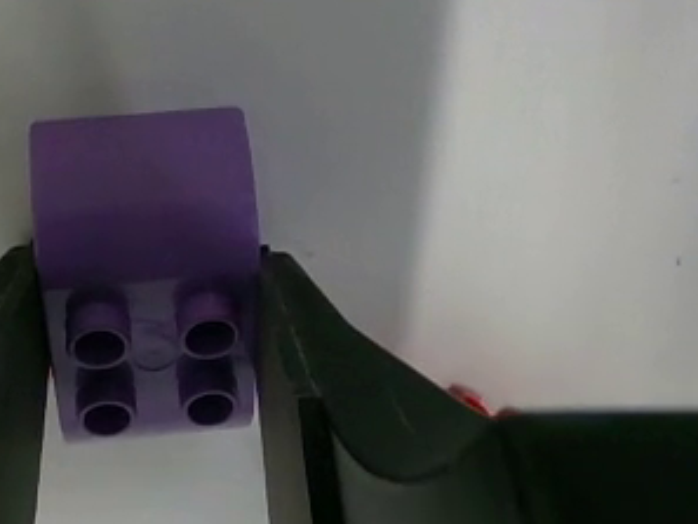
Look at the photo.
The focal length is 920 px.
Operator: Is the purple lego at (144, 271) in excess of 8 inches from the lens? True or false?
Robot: false
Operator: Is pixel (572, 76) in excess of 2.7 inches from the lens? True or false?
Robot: true
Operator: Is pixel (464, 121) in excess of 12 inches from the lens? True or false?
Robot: false
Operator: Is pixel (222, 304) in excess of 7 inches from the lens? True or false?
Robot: false
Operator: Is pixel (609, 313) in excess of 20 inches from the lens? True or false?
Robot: false
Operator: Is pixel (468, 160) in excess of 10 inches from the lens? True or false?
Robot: false
